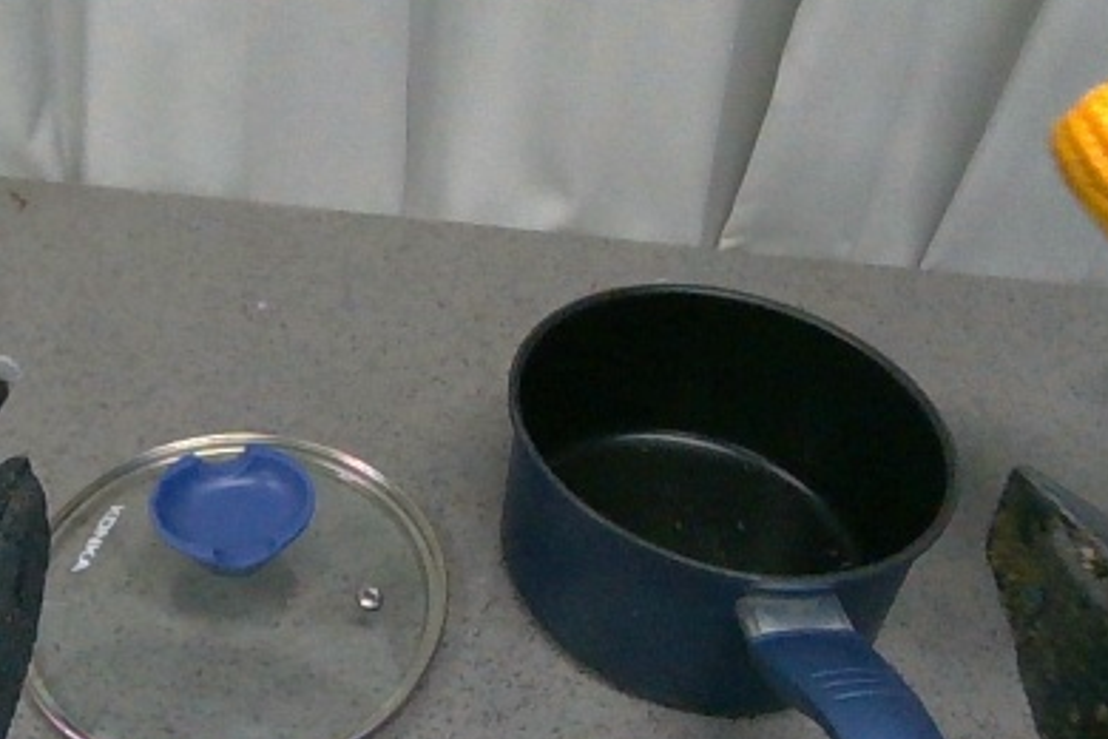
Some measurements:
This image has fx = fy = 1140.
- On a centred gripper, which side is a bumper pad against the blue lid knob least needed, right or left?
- Right.
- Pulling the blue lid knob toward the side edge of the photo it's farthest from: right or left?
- Right.
